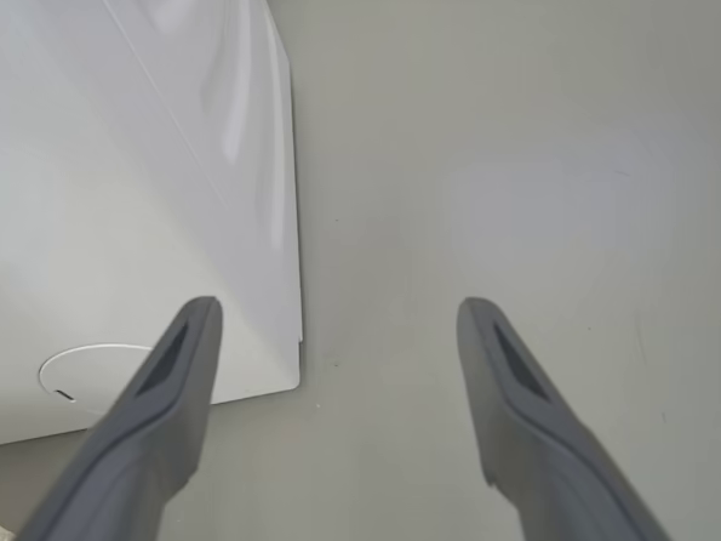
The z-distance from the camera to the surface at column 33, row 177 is 229 mm.
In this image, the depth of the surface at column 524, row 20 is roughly 604 mm.
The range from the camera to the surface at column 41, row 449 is 445 mm.
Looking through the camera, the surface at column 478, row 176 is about 503 mm away.
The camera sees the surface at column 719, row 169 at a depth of 450 mm.
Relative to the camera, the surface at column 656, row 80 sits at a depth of 514 mm.
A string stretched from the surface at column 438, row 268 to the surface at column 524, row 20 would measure 314 mm.
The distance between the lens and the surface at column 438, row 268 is 461 mm.
